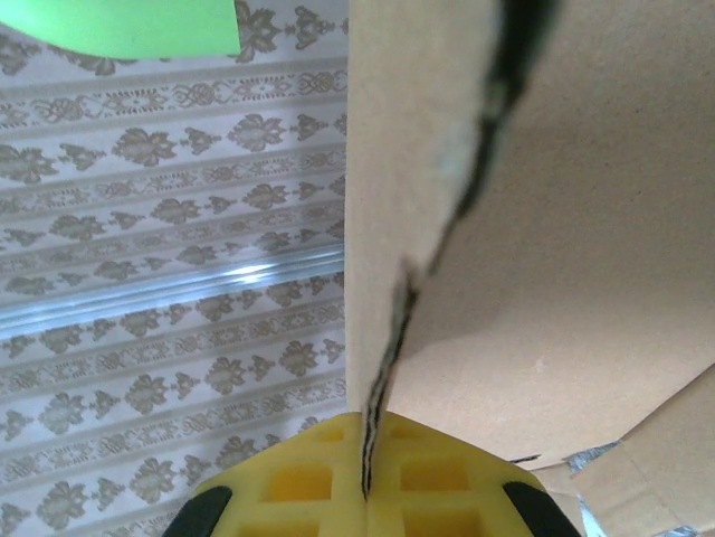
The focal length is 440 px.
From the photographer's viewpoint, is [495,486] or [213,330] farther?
[213,330]

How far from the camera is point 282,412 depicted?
77.0 centimetres

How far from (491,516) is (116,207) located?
2.184 feet

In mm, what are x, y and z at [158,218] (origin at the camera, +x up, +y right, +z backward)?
(74, -304, -651)

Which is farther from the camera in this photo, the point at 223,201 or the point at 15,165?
the point at 223,201

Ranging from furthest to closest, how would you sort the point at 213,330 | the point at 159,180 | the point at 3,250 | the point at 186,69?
the point at 213,330 > the point at 3,250 > the point at 159,180 > the point at 186,69

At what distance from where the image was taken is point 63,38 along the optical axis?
6.93 inches

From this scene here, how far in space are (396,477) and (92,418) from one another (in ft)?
2.754

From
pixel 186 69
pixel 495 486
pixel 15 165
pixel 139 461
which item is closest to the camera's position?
pixel 495 486

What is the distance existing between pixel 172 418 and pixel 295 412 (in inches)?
8.27

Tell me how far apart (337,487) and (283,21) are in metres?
0.455

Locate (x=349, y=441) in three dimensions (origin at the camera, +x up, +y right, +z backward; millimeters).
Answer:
(-31, -2, -77)

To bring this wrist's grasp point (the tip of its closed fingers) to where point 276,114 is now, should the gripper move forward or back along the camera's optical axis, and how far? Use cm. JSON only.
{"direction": "forward", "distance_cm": 43.7}

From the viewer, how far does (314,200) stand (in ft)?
2.367

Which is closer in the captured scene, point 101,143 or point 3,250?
point 101,143

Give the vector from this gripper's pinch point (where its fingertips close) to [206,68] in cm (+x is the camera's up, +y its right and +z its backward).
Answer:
(24.2, -16.1, -35.5)

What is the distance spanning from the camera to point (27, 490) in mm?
680

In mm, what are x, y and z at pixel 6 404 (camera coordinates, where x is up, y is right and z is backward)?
(-230, -599, -728)

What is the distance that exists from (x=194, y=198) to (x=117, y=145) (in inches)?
5.51

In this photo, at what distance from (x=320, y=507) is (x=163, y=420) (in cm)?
79.4

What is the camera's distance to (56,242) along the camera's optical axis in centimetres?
63.5

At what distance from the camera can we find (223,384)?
77.9 centimetres

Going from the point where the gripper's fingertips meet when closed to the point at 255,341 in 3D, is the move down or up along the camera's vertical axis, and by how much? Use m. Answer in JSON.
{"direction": "down", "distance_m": 0.102}

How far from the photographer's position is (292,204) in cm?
71.5

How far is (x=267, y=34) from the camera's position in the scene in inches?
16.94

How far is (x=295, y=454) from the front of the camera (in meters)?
0.073

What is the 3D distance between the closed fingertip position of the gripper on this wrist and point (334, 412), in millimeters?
723
